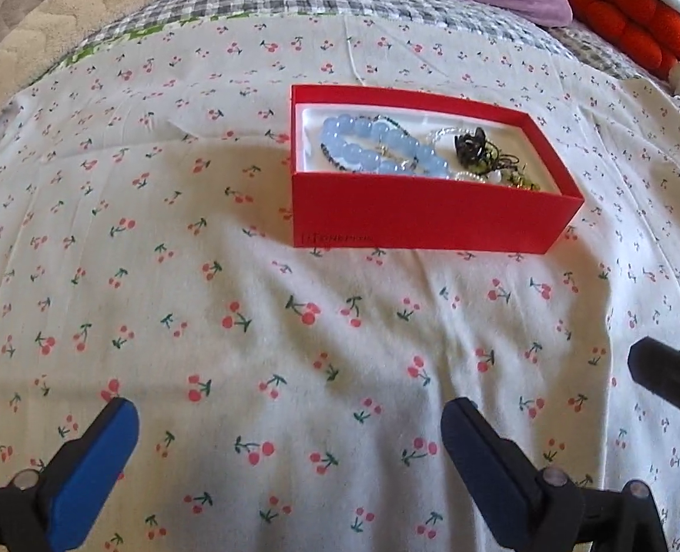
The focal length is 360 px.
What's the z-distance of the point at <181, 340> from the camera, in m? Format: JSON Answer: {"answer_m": 0.168}
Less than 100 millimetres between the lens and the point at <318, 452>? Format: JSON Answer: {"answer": false}
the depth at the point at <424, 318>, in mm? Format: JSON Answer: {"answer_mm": 191}
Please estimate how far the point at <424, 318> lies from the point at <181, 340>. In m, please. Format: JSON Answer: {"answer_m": 0.128}
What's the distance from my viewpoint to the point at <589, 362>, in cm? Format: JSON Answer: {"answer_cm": 18.1}
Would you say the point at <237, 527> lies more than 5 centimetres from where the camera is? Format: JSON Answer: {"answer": true}
